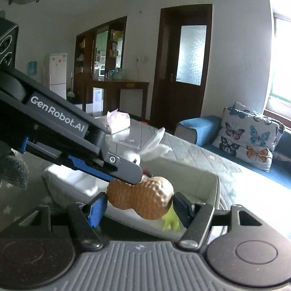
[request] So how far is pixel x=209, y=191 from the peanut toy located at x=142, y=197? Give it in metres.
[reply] 0.251 m.
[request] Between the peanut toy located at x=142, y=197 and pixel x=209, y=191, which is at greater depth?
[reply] Pixel x=209, y=191.
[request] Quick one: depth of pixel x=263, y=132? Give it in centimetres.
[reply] 122.5 cm.
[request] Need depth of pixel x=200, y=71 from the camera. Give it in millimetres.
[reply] 2152 mm.
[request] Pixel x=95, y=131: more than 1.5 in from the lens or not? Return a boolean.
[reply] True
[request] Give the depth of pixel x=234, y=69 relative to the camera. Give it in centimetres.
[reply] 158.1 cm.
